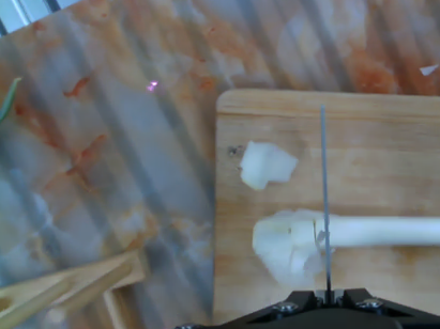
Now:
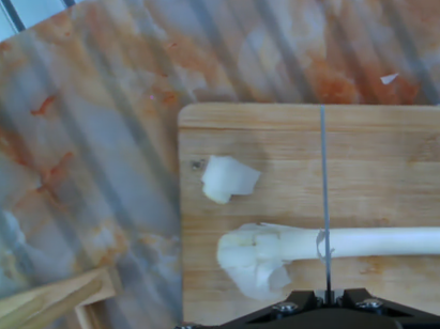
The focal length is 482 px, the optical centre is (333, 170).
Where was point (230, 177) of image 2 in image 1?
[268, 164]
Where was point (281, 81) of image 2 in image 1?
[319, 70]
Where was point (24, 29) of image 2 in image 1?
[59, 9]
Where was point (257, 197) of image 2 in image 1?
[293, 184]
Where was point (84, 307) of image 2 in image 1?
[112, 291]
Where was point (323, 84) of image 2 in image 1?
[361, 74]
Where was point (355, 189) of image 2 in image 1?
[392, 179]
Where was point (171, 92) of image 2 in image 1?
[209, 78]
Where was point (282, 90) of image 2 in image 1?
[320, 78]
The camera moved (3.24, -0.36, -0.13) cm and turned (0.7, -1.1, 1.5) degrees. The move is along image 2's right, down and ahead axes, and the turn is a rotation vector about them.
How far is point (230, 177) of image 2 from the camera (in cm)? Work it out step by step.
Same point in image 1: (268, 164)
Lens distortion: small
With the camera's turn undone = (268, 164) rotated by (-0.7, 1.1, -1.5) degrees = (277, 171)
Disparity in x = 277 - 230 = 47 px
Pixels from centre = 277 - 333 = -56 px
Depth = (focal length × move right - pixels from centre × move ahead) / disparity = (482 × 3.24 - (-56) × (-0.13)) / 47 = (1561.68 - 7.28) / 47 = 1554.4 / 47 = 33.1 cm
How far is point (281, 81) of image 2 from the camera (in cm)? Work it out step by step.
Same point in image 1: (319, 70)
Lens distortion: small
With the camera's turn undone = (319, 70) rotated by (-0.7, 1.1, -1.5) degrees = (326, 76)
Disparity in x = 326 - 281 = 45 px
Pixels from centre = 326 - 333 = -7 px
Depth = (focal length × move right - pixels from centre × move ahead) / disparity = (482 × 3.24 - (-7) × (-0.13)) / 45 = (1561.68 - 0.91) / 45 = 1560.77 / 45 = 34.7 cm
